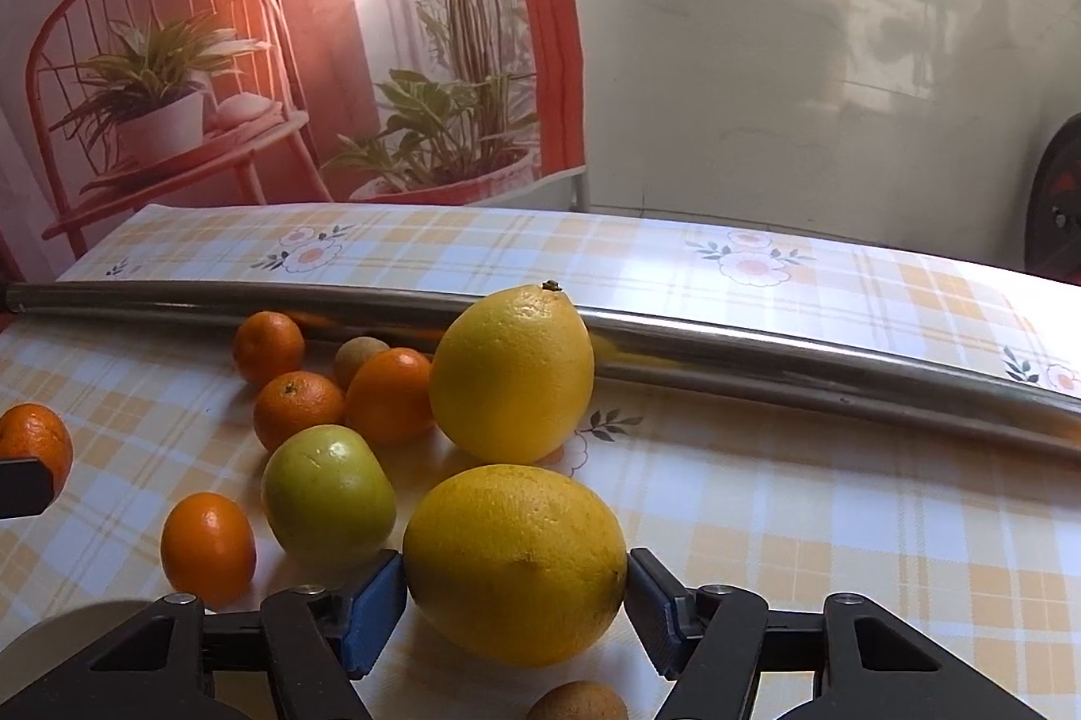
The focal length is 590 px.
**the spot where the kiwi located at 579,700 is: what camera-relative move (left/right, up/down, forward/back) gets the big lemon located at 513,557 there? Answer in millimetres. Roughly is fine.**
right by 18 mm / down by 48 mm / forward by 28 mm

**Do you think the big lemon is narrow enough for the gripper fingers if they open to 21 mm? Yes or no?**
no

